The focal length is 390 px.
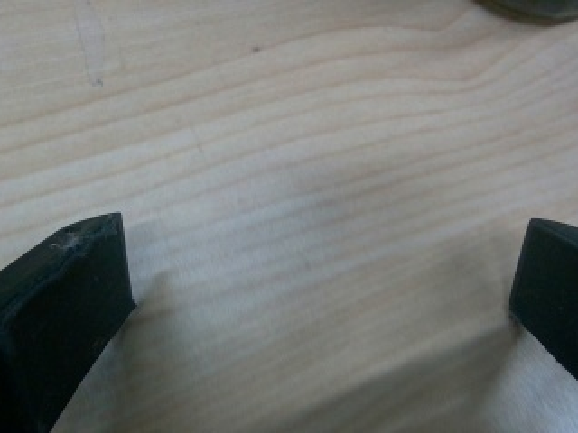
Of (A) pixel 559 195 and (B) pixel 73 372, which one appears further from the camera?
(A) pixel 559 195

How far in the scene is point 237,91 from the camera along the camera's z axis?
0.129 metres

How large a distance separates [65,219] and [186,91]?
0.055 m

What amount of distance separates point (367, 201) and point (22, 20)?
0.474 ft

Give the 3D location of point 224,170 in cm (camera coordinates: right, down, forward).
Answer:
(-1.9, -1.4, 11.6)

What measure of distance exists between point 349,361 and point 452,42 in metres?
0.116

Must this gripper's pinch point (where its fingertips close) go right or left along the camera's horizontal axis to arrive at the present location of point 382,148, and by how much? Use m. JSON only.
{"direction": "right", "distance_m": 0.020}

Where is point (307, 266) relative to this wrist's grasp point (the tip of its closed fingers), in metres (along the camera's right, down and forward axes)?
(-0.003, 0.005, -0.010)

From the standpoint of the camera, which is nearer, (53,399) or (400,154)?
(53,399)

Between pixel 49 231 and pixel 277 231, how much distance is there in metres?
0.063

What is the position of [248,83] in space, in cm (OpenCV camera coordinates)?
(-1.4, -4.4, 13.1)

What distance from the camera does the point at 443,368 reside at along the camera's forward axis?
0.303ft

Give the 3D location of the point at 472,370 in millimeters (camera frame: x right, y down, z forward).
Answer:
(43, 36, 92)

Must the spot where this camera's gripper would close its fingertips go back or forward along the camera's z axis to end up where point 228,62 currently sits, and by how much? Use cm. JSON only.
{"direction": "forward", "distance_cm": 2.2}

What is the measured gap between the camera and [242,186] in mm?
114

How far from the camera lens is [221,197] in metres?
0.112

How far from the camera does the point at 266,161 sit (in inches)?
4.63

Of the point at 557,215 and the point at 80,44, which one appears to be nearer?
the point at 557,215

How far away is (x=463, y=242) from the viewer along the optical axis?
0.349 feet

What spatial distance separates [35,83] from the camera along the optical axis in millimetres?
131

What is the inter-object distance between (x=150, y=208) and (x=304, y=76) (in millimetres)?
67

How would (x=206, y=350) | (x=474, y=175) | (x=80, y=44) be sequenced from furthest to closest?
(x=80, y=44), (x=474, y=175), (x=206, y=350)

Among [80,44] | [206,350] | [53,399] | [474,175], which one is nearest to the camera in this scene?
[53,399]

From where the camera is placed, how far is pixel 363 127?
0.123 meters

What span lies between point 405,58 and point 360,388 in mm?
108

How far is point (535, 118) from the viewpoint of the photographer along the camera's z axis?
0.409 ft

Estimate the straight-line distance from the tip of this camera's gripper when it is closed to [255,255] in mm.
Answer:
19
